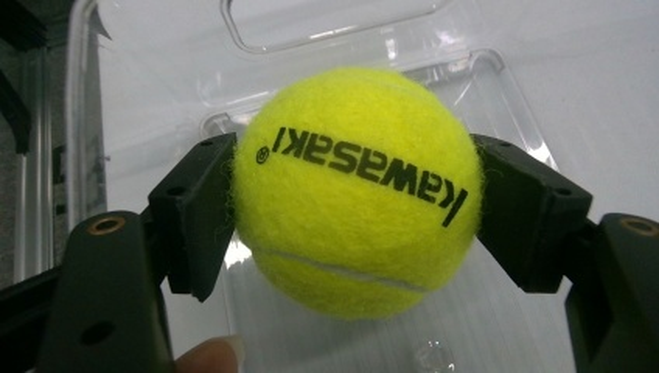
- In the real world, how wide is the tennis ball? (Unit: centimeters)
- 6.5 centimeters.
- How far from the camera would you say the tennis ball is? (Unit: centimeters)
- 7.6 centimeters.
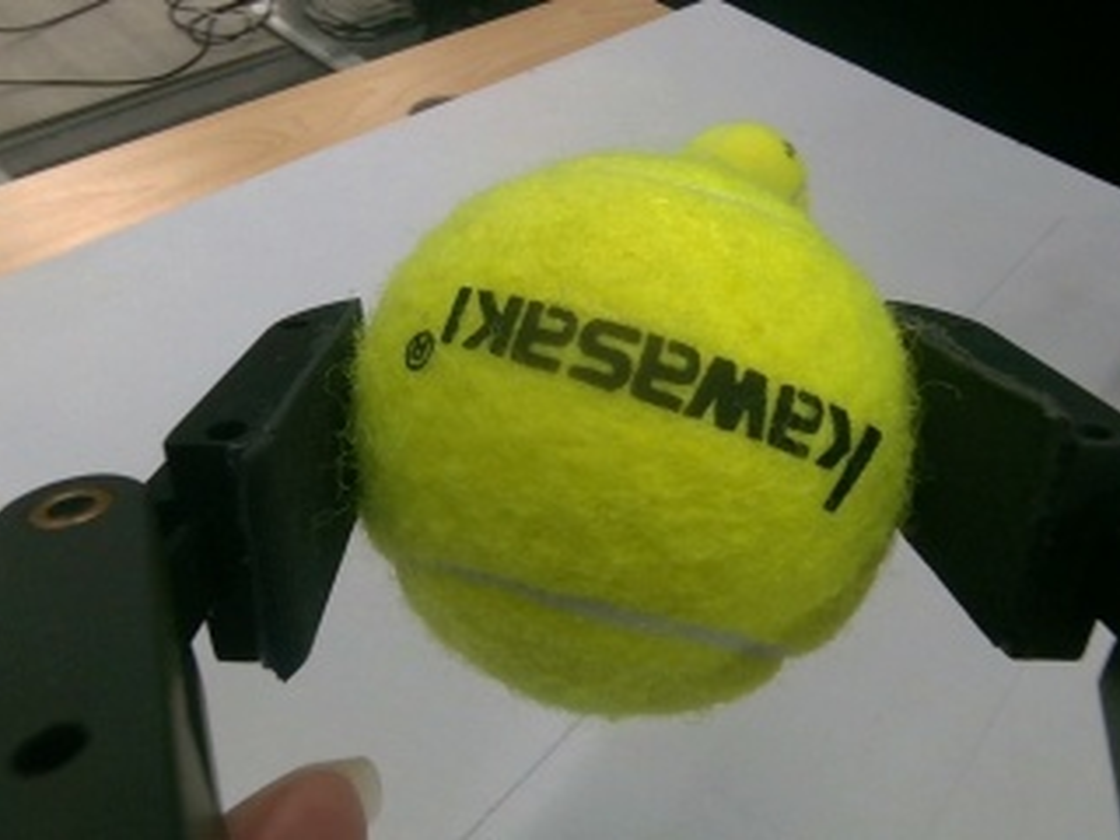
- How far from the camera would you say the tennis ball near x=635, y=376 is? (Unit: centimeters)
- 7.7 centimeters.
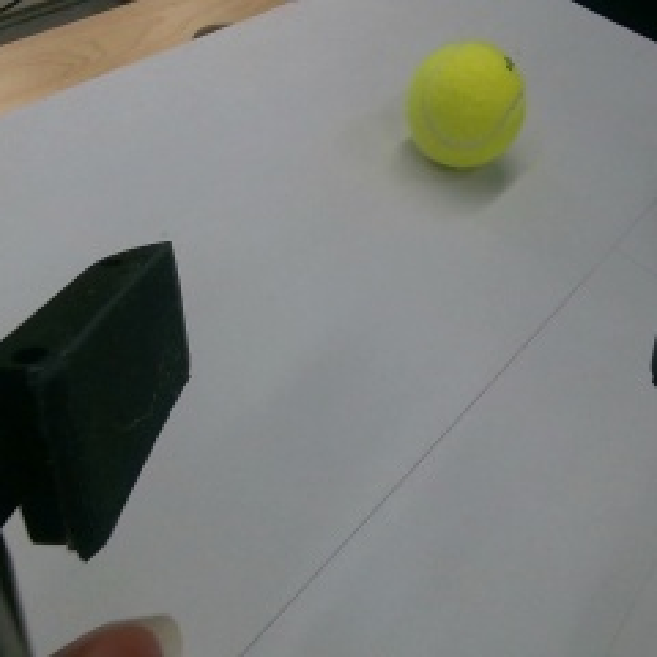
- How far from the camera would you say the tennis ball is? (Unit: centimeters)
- 30.0 centimeters.
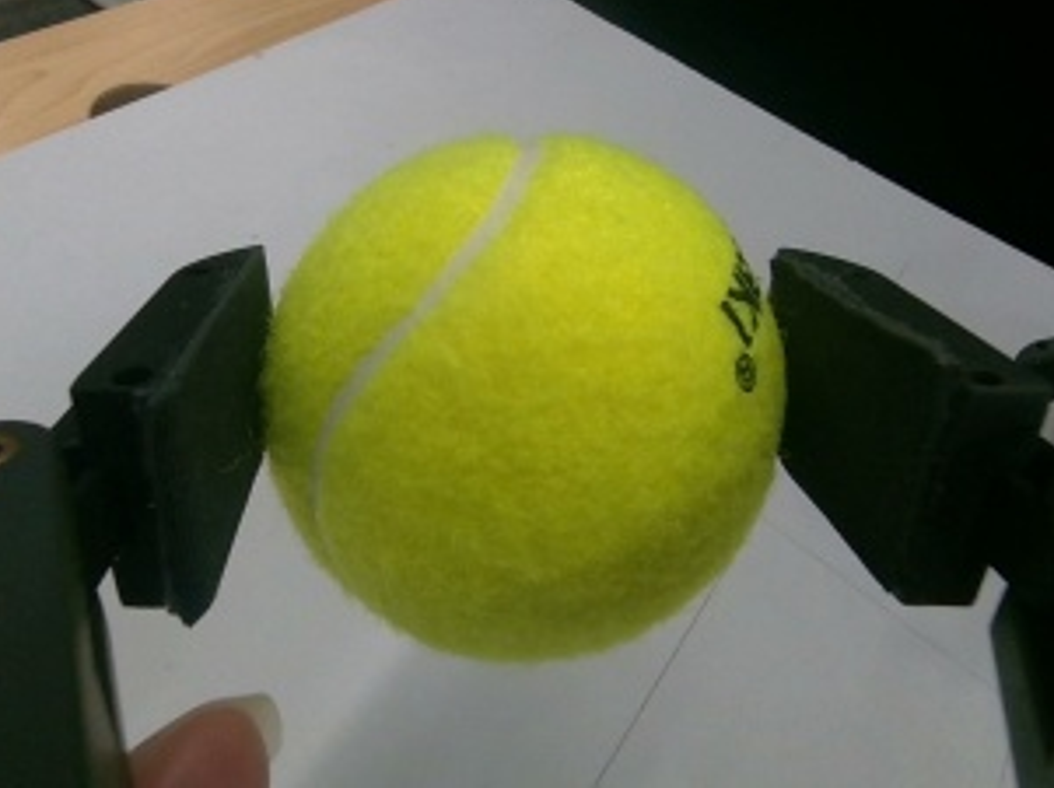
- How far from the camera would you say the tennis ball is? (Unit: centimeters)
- 8.3 centimeters.
